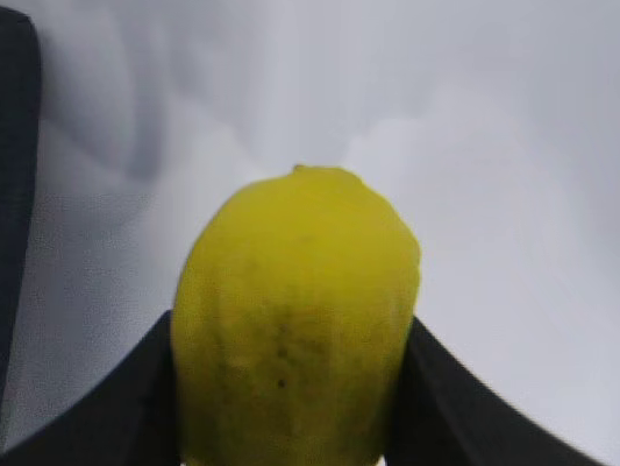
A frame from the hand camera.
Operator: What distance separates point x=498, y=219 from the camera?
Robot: 18.7 centimeters
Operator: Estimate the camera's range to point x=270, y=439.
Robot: 9.4 centimeters
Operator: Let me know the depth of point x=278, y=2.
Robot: 18.8 centimeters
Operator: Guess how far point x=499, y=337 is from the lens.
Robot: 19.1 centimeters
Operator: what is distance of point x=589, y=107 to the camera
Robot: 18.1 centimeters
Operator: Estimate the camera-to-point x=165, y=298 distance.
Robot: 20.1 centimeters
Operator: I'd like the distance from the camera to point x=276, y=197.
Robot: 10.3 centimeters
